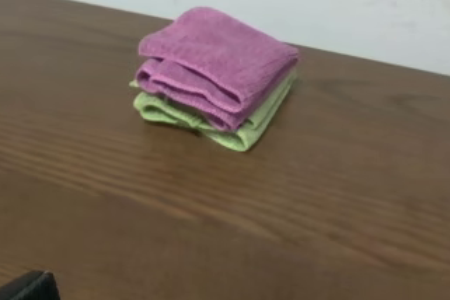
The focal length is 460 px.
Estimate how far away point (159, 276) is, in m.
0.286
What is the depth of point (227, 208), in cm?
34.5
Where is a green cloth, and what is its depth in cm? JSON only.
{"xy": [160, 111], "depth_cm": 41.3}
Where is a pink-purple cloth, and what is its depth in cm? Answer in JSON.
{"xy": [216, 65], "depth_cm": 38.6}
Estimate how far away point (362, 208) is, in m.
0.364
